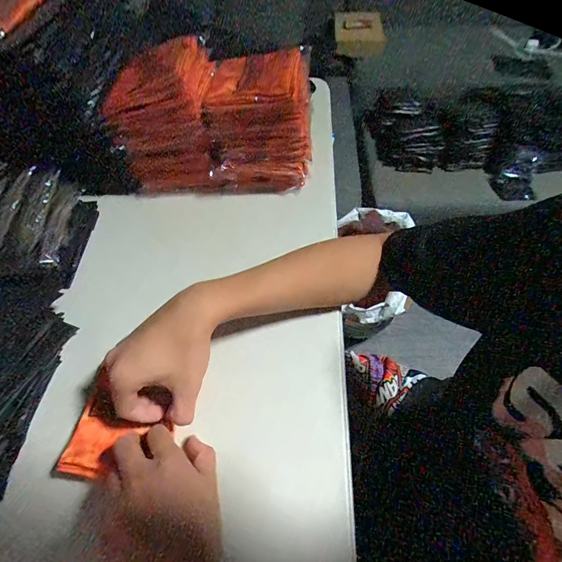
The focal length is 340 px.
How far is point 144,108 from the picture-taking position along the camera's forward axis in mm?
452

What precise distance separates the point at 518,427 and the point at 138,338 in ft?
1.078

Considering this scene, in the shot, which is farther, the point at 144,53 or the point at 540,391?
the point at 144,53

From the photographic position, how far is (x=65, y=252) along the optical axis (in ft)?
1.533

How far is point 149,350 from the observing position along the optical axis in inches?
11.85

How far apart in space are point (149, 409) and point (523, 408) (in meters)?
0.326

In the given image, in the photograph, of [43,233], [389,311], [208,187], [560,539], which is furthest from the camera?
[389,311]

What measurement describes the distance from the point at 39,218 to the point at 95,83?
0.199 metres

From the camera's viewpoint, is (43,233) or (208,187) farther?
(208,187)

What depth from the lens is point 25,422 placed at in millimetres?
355

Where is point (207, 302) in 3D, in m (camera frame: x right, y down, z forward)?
(-0.072, 0.021, 0.328)

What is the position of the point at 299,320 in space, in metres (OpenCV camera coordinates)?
(0.023, 0.049, 0.423)

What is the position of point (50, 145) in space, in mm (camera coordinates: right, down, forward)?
(-321, -188, 467)

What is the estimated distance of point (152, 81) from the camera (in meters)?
0.441

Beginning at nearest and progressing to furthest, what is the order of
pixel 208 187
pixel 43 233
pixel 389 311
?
pixel 43 233 → pixel 208 187 → pixel 389 311

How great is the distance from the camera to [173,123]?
462 millimetres

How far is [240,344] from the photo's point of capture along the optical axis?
1.363 ft

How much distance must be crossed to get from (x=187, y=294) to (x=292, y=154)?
270 mm

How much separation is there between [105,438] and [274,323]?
0.215 metres

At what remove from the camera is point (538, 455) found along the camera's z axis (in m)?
0.254

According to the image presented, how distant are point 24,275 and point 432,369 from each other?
1179 mm

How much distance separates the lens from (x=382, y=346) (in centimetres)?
115.3

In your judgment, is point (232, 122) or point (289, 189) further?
point (289, 189)
